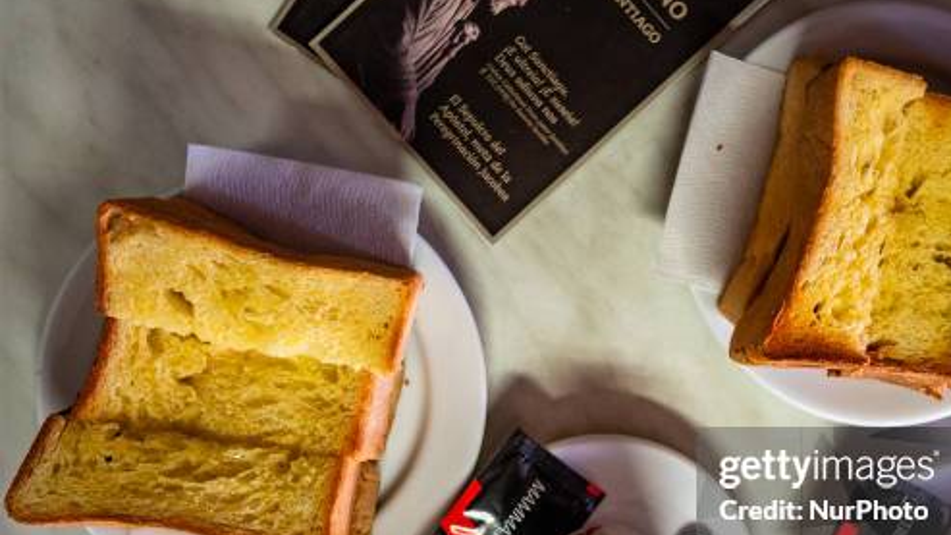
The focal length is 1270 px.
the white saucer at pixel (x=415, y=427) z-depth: 0.482 meters
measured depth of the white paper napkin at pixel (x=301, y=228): 0.473 meters
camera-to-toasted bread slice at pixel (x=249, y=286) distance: 0.459 meters
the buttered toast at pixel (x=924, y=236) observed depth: 0.463 meters
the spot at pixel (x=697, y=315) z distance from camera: 0.497 meters
